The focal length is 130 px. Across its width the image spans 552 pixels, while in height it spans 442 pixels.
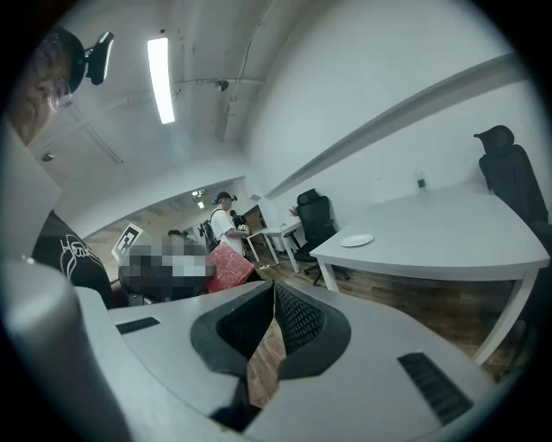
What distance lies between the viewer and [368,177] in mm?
1113

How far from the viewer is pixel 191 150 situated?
7.637ft

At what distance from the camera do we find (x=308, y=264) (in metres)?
2.048

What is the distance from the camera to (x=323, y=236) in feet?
5.451

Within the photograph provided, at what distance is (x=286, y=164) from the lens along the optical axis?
1843 millimetres

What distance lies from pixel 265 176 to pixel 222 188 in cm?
293.3

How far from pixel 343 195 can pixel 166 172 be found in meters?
3.165

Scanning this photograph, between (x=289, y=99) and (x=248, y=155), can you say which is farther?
(x=248, y=155)

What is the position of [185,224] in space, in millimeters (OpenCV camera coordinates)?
(-3563, 187, 4525)

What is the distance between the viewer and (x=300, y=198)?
1841 millimetres

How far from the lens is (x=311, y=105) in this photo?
112.6 centimetres

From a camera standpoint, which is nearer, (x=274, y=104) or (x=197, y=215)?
(x=274, y=104)

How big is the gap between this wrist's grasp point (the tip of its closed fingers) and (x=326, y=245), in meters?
0.733

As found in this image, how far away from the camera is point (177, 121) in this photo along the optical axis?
5.296ft

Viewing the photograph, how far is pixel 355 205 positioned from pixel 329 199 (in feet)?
1.186

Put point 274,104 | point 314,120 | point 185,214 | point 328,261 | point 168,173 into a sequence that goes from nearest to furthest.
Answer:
point 328,261
point 314,120
point 274,104
point 168,173
point 185,214

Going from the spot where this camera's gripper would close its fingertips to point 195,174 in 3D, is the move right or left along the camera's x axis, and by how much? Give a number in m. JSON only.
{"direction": "left", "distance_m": 1.662}

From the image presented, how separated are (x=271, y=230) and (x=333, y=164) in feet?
4.868

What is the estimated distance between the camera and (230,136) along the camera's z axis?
258.8 centimetres

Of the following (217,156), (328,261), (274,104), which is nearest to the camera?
(328,261)

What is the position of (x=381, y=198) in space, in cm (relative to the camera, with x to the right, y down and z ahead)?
(104.0, -20.1, 107.9)

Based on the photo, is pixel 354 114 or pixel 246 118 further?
pixel 246 118

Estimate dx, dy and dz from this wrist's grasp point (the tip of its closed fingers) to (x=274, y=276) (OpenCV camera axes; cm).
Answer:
(-2.5, 94.4, 204.7)

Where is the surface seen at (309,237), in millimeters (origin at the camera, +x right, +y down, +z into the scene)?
(467, 266, 1823)

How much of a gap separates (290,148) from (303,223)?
107.5 centimetres

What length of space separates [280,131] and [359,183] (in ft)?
4.192

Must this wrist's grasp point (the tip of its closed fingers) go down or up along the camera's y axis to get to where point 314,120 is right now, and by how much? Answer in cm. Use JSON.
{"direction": "up", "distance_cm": 112.8}
